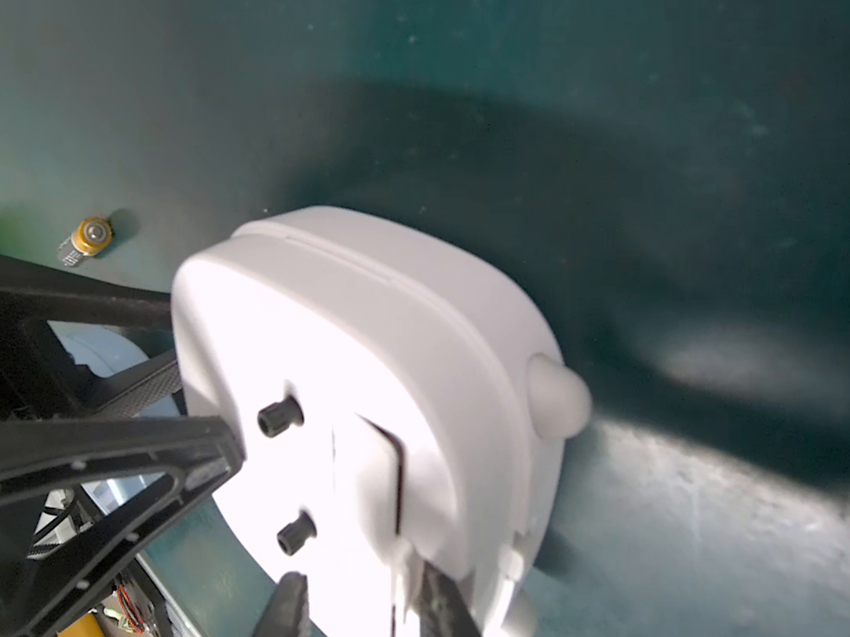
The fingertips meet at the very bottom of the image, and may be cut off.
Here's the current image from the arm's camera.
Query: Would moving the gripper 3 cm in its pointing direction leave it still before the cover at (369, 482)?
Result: No
